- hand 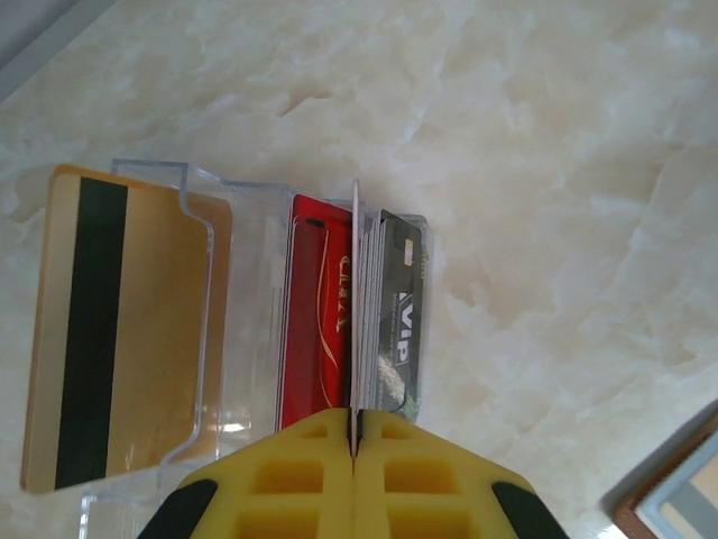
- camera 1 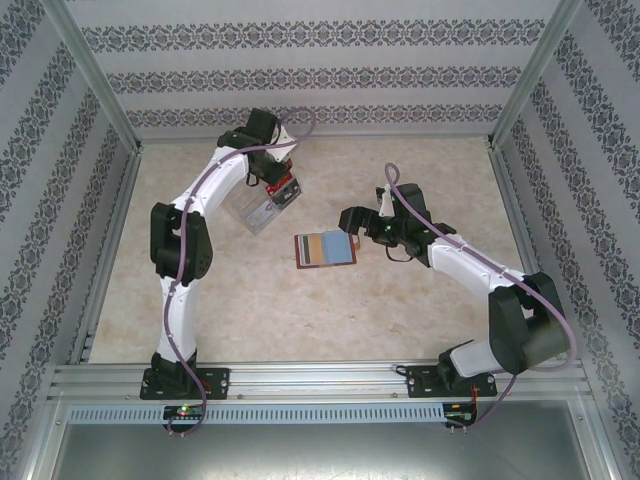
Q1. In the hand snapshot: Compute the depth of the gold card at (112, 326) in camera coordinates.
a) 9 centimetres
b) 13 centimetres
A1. b)

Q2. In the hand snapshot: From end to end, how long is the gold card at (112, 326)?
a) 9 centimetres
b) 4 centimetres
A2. a)

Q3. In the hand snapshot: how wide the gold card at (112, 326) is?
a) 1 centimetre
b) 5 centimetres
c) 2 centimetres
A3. b)

